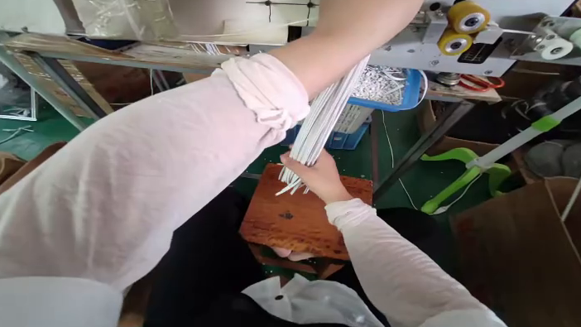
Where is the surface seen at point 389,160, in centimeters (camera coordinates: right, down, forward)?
(53.4, -2.7, 141.3)

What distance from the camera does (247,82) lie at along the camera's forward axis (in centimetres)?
13.8

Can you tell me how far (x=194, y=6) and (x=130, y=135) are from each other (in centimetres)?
38.0

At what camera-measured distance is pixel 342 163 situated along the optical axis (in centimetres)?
157.9

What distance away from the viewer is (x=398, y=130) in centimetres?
153.7

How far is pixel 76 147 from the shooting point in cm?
13.1

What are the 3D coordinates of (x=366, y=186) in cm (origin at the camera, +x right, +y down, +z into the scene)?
(17.9, 7.1, 62.7)

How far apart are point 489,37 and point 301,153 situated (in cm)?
30.7

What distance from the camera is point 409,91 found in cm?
44.6

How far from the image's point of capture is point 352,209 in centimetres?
38.3

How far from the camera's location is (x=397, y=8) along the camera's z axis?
5.39 inches

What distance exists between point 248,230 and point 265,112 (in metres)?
0.465

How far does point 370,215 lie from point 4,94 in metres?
1.997

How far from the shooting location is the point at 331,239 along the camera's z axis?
1.831 feet

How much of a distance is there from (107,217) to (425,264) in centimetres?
34.3

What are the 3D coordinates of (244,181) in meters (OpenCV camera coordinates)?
(-0.106, 0.055, 0.623)

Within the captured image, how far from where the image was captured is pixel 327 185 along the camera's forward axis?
1.345ft

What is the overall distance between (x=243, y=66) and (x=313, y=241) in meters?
0.499
